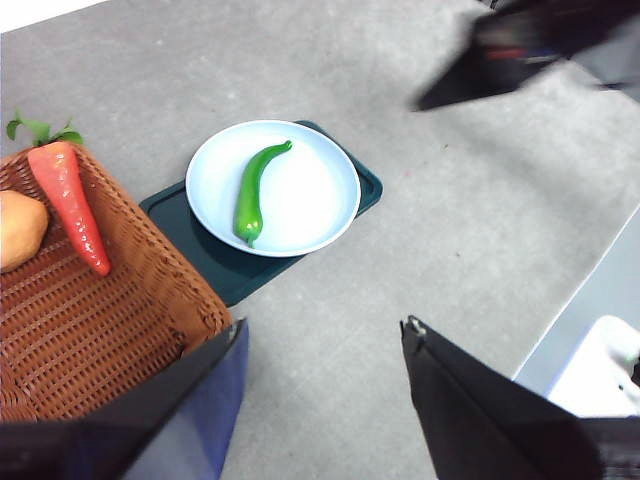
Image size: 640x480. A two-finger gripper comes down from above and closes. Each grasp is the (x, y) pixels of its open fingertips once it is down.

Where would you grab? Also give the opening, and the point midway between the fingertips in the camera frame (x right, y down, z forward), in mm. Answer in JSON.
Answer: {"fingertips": [[232, 178], [269, 188]], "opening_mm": 46, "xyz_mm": [-92, -68, 547]}

